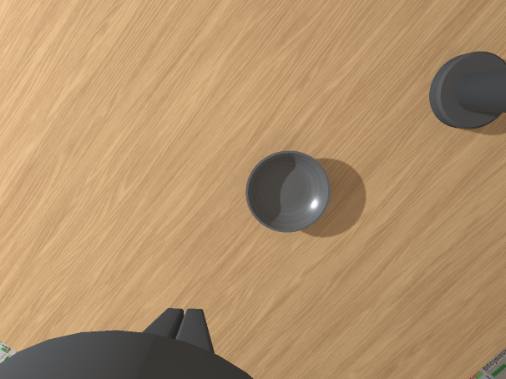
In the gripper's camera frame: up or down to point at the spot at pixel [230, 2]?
up

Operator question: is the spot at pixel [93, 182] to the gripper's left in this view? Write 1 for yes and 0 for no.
1

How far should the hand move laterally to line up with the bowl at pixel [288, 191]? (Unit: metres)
0.07 right

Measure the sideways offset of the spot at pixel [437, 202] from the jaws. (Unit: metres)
0.27 right

